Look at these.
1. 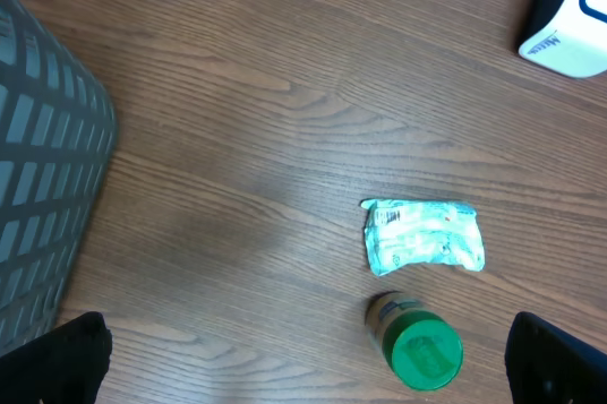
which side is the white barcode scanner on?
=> right
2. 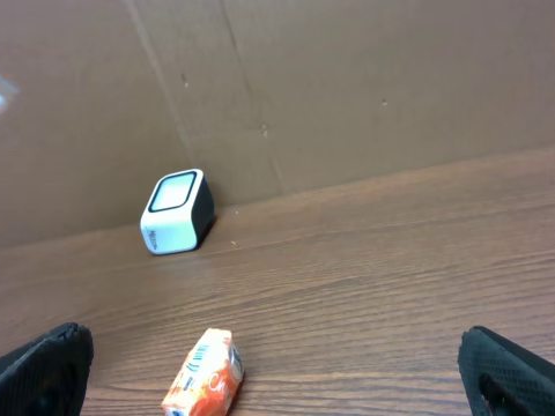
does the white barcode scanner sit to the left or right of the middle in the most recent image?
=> left
